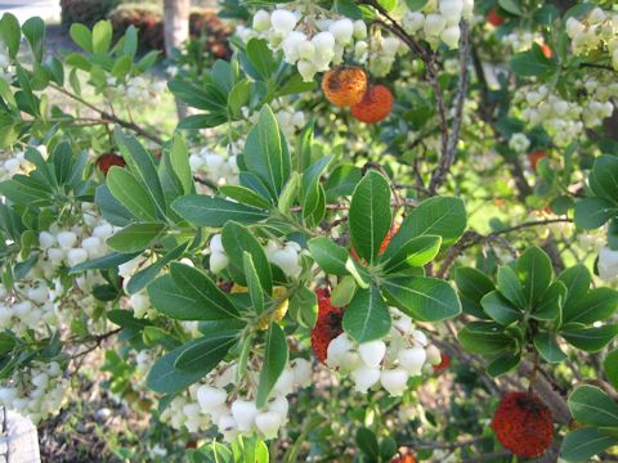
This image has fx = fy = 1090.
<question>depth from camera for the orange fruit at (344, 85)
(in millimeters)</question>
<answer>448mm</answer>
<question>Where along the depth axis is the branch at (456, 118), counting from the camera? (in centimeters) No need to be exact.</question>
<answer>50cm</answer>
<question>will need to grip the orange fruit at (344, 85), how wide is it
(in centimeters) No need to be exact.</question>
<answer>2cm</answer>
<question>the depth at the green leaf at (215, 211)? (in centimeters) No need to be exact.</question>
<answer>33cm</answer>
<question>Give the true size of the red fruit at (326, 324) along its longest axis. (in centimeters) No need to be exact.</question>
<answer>2cm</answer>
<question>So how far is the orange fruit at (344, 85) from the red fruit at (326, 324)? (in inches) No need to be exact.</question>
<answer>5in</answer>
